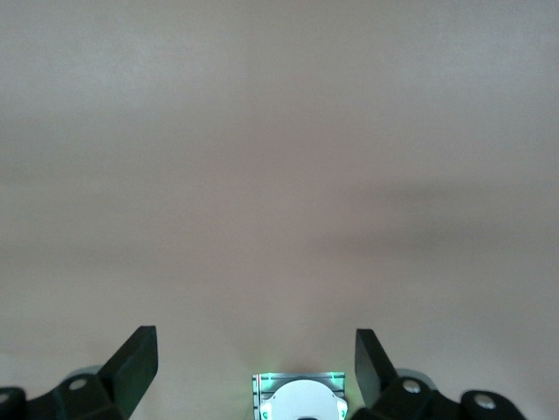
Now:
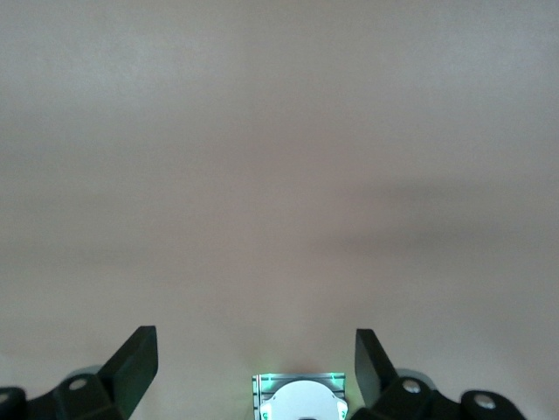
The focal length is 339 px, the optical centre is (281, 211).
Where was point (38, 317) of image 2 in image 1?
[39, 316]
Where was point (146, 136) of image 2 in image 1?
[146, 136]
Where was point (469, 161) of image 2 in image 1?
[468, 161]
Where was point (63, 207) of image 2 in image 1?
[63, 207]
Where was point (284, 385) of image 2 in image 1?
[284, 384]
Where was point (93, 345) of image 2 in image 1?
[93, 344]
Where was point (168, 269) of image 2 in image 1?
[168, 269]
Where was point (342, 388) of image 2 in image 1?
[342, 388]
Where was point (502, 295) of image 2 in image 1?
[502, 294]
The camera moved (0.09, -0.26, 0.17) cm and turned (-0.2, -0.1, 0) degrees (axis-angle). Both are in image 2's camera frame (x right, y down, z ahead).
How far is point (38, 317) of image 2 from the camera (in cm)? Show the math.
Same point in image 1: (39, 316)
Lens distortion: small
With the camera's turn undone = (39, 316) rotated by (0.2, 0.1, 0) degrees = (40, 315)
Shift in x = 40 - 38 = 2 px, too small to triangulate
Estimated depth ~ 65.8 cm
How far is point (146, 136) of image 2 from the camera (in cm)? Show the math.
Same point in image 1: (146, 136)
Lens distortion: small
With the camera's turn undone = (146, 136) rotated by (0.2, 0.1, 0) degrees = (147, 135)
Shift in x = 147 - 146 = 1 px, too small to triangulate
Estimated depth ~ 55.7 cm
